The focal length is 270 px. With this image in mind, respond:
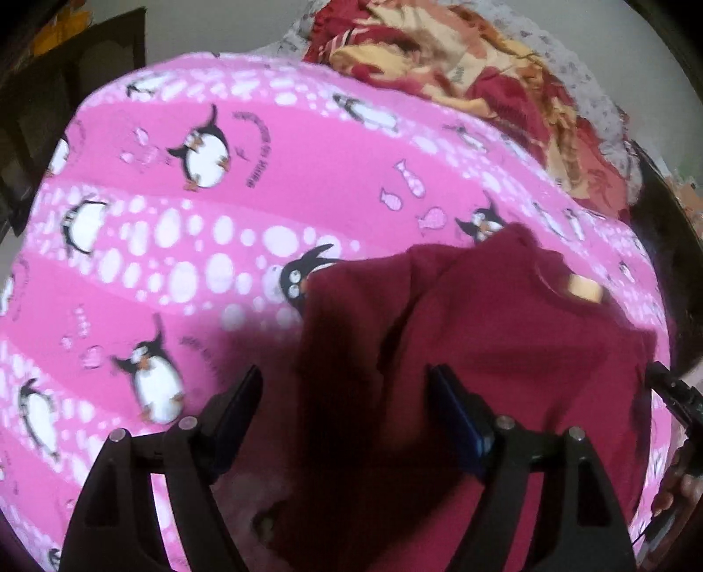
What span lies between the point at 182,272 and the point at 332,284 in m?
0.089

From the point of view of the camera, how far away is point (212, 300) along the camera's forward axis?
0.456 feet

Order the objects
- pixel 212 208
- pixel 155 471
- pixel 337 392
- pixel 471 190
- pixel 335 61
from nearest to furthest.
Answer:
pixel 155 471 → pixel 337 392 → pixel 212 208 → pixel 471 190 → pixel 335 61

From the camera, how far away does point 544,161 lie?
0.460 meters

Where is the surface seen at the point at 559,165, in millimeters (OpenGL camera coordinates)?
(536, 324, -461)

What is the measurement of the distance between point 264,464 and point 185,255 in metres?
0.125

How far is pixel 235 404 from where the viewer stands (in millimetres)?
84

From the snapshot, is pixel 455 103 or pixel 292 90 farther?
pixel 455 103

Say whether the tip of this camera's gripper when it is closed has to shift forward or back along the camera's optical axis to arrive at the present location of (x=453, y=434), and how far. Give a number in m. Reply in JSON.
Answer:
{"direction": "back", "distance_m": 0.046}

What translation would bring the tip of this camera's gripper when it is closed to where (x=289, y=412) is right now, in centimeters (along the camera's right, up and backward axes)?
(-3.0, -2.8, -0.1)

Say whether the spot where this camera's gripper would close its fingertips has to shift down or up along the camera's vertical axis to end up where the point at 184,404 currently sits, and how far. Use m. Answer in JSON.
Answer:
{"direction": "down", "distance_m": 0.024}

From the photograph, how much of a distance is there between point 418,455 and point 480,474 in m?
0.040

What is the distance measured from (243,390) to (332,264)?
82 mm

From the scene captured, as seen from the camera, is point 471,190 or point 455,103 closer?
point 471,190

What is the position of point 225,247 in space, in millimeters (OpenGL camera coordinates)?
(-69, 27, -140)

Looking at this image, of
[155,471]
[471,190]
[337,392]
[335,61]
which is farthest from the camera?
[335,61]

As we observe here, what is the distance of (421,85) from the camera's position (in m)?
0.254

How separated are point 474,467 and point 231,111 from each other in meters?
0.216

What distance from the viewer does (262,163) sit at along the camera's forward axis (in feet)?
0.444

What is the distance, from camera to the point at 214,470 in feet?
0.204

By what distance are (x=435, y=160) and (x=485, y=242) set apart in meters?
0.063

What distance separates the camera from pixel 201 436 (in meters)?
0.066

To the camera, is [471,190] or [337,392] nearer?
[337,392]

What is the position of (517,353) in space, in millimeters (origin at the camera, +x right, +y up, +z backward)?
(94, -32, -125)

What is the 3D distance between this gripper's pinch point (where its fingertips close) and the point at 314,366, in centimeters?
1.8

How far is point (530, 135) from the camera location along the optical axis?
0.433 m

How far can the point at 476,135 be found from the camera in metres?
0.229
